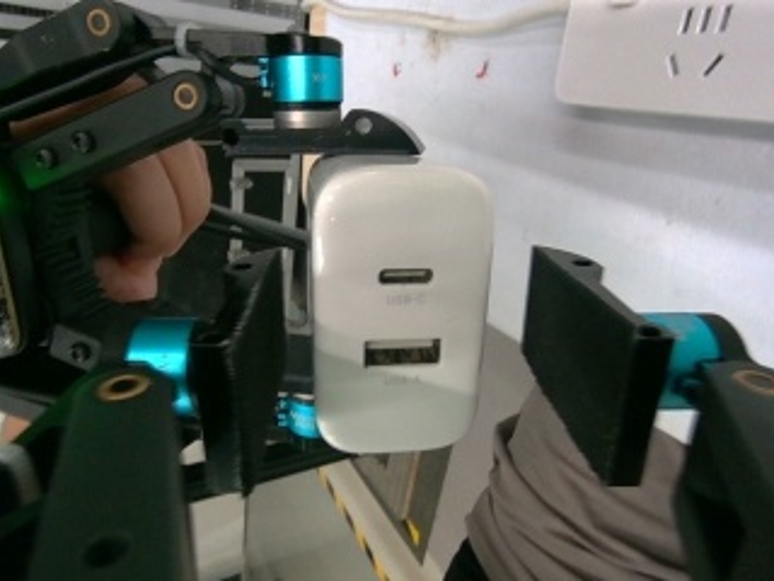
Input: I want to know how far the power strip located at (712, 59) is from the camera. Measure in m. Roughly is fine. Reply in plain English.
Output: The distance from the camera to the power strip located at (712, 59) is 0.18 m.
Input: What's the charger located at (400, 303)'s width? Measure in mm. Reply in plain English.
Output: The span of the charger located at (400, 303) from edge to edge is 36 mm.
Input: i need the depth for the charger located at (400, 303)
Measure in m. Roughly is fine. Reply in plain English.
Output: Relative to the camera, the charger located at (400, 303) sits at a depth of 0.11 m.
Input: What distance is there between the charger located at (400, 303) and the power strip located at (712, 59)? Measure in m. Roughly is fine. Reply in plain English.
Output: Straight-line distance, the charger located at (400, 303) to the power strip located at (712, 59): 0.15 m.
